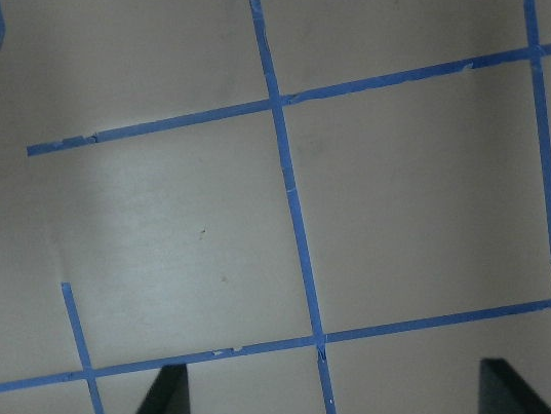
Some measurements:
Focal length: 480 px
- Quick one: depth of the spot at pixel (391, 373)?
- Close to 48.2 cm.
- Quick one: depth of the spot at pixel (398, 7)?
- Close to 42.4 cm.
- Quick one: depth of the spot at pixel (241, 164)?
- Close to 46.1 cm.
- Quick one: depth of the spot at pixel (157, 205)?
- Close to 47.6 cm.
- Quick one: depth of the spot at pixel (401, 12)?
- Close to 42.4 cm.
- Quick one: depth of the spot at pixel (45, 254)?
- Close to 49.5 cm.
